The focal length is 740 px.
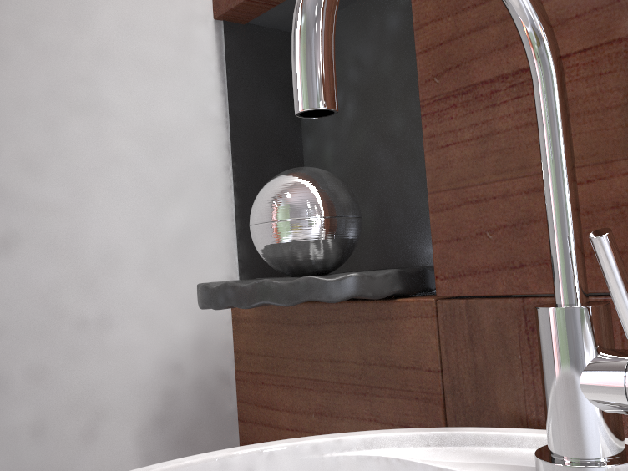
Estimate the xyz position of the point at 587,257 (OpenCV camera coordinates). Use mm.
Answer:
(172, 14, 459)

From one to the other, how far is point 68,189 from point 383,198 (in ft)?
1.04

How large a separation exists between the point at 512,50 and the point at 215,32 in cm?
43

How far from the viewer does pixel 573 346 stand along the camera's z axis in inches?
15.5

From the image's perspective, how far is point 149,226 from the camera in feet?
2.53

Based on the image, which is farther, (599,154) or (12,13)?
(12,13)

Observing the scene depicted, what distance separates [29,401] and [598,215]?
521 mm

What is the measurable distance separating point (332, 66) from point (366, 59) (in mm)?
505

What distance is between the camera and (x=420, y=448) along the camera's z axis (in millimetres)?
502

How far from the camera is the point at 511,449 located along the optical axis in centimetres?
48

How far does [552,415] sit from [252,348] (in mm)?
428

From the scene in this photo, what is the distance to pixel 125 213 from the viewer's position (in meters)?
0.76

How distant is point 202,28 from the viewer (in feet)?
2.71

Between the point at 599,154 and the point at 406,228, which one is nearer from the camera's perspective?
the point at 599,154

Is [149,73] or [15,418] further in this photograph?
[149,73]

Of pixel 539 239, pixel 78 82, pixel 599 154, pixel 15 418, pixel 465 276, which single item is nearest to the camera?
pixel 599 154

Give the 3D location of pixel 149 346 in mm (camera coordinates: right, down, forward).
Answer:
(-166, 111, 762)

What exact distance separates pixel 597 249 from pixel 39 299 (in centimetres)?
53

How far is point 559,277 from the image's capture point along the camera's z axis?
411mm

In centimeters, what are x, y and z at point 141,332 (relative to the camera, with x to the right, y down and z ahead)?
(-17, 10, 76)

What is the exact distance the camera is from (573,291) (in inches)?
16.0

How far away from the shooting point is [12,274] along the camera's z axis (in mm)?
692

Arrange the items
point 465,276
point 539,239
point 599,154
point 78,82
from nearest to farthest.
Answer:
point 599,154, point 539,239, point 465,276, point 78,82
